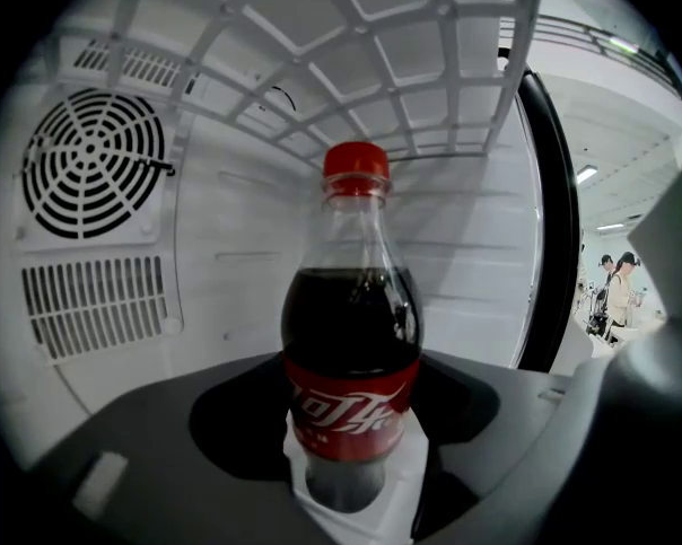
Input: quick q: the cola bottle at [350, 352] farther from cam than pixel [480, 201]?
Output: No.
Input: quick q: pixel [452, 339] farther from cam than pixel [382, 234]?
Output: Yes.
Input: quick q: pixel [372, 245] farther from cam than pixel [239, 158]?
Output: No.
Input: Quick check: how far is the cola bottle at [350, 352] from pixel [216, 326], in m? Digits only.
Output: 0.106
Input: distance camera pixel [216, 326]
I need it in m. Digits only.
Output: 0.103
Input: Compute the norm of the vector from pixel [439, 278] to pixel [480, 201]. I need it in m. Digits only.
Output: 0.066
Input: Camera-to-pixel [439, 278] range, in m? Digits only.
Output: 0.119
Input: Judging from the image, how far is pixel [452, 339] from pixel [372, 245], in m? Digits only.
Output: 0.118
